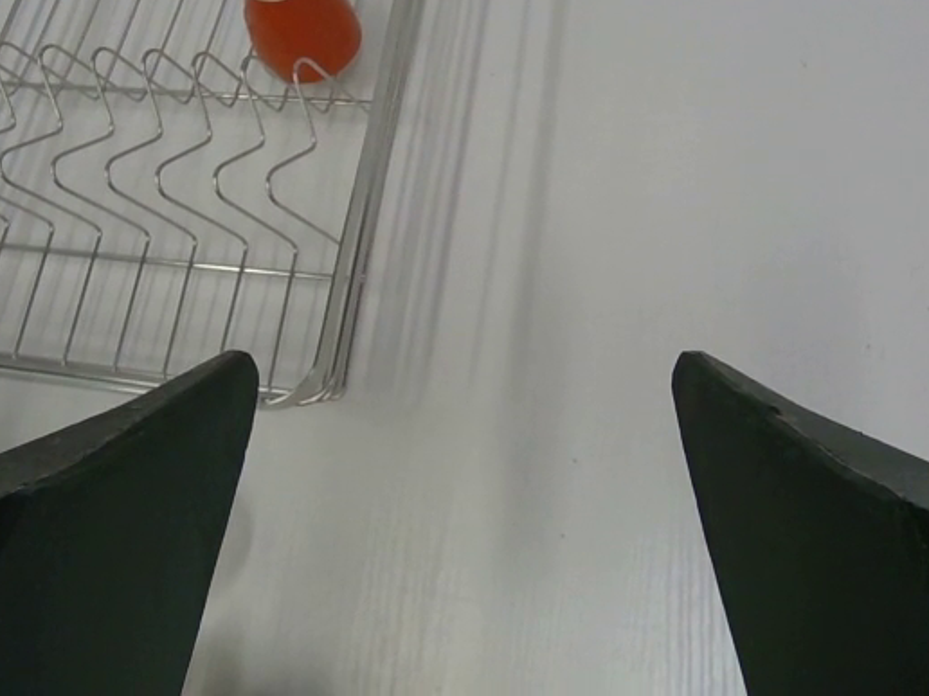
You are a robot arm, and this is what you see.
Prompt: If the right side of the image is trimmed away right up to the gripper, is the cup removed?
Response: No

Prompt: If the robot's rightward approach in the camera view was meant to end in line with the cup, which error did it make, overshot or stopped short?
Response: Overshot

